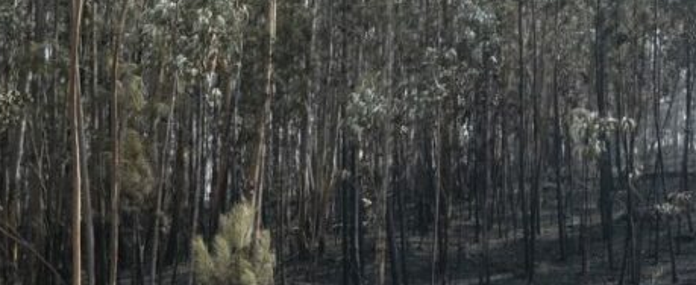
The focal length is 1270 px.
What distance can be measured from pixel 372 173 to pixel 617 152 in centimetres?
996

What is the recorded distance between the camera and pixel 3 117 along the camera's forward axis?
16320 millimetres

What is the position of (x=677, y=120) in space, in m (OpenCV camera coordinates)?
(18.45, -1.23, 71.42)

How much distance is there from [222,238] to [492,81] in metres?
17.8

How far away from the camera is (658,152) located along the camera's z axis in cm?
3158

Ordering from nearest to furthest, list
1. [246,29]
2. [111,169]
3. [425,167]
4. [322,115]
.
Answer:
[111,169], [246,29], [322,115], [425,167]

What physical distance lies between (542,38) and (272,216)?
34.7ft

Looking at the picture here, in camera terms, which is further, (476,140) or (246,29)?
(476,140)

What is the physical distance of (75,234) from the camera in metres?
14.2

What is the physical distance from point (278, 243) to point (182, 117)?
383cm

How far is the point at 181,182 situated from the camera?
2552cm

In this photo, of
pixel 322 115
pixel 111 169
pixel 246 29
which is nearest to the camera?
pixel 111 169

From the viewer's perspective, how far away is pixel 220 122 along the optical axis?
27.8 metres

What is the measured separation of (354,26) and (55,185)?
750 centimetres

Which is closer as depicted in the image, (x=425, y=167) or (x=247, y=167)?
(x=247, y=167)

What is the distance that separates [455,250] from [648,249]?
4.60 meters

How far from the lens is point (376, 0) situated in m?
24.4

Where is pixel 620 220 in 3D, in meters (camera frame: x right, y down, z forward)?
(6.70, 1.92, 31.16)

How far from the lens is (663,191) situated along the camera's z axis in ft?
104

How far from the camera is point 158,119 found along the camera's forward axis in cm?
2144

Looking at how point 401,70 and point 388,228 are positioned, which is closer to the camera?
point 388,228

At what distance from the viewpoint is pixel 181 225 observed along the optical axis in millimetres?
25341

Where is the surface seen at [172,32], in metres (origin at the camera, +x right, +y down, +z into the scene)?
(-2.15, -1.34, 15.54)
